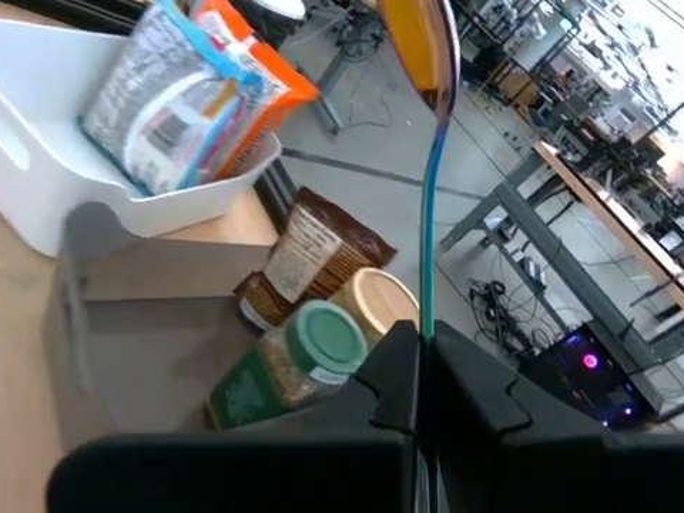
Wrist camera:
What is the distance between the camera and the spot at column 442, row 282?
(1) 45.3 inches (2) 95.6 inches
(2) 95.6 inches
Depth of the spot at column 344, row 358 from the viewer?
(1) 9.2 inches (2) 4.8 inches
(1) 9.2 inches
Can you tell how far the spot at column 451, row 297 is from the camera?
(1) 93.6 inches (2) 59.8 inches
(1) 93.6 inches
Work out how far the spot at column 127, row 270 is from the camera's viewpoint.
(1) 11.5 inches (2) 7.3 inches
(1) 11.5 inches
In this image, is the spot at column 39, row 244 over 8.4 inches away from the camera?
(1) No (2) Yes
(2) Yes
